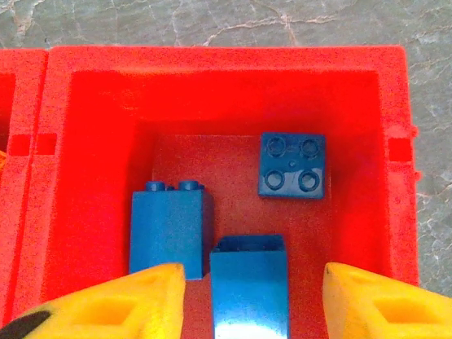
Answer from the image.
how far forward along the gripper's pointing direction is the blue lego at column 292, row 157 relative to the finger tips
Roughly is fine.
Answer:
0.07 meters
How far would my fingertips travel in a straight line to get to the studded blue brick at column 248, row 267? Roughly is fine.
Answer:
0.04 meters
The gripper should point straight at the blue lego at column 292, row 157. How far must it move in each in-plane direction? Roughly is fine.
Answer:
right 0.02 meters; up 0.01 meters
